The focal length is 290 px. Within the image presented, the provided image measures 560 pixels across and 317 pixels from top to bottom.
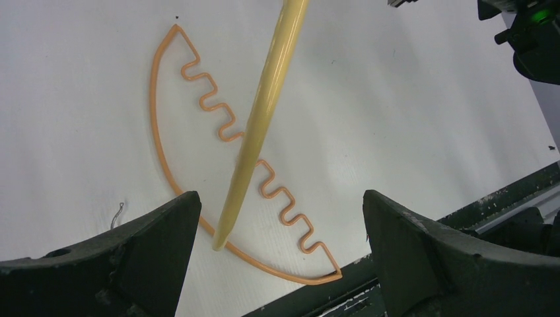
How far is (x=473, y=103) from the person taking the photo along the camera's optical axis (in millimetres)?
571

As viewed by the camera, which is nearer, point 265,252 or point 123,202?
point 123,202

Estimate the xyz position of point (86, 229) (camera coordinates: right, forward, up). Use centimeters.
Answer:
(-22.0, 31.3, -7.8)

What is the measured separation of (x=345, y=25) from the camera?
49.7 cm

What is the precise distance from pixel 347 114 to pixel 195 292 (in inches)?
13.16

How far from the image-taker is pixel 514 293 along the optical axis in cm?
5.4

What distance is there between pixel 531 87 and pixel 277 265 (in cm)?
70.8

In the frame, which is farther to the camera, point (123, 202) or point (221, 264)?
point (221, 264)

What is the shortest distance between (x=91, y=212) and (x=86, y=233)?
0.022 m

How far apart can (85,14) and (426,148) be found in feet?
1.804

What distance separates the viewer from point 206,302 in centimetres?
34.0

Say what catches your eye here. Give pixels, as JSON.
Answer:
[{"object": "orange hanger", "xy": [158, 146]}]

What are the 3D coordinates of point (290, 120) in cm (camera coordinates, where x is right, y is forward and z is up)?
(0.9, 42.4, 5.8)

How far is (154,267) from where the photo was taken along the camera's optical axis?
0.317ft

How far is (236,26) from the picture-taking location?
1.393ft

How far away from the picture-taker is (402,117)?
49.9 cm

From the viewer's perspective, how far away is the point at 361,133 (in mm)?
463

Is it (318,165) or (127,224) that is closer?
(127,224)
